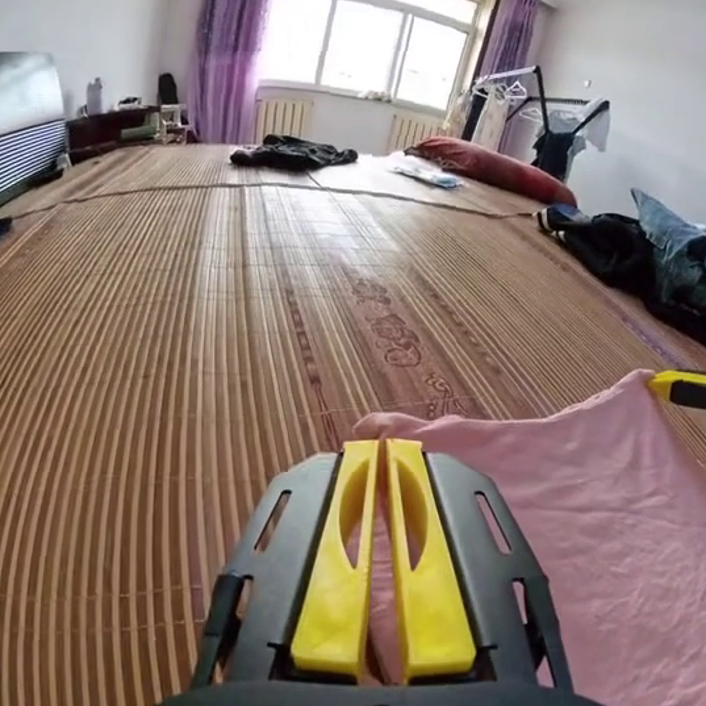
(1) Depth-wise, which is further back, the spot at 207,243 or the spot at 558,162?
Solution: the spot at 558,162
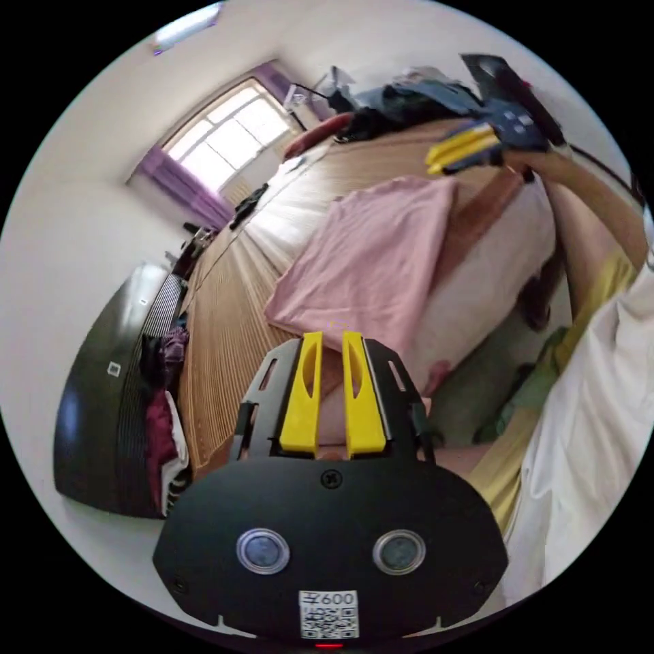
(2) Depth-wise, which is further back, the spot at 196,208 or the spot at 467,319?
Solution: the spot at 196,208
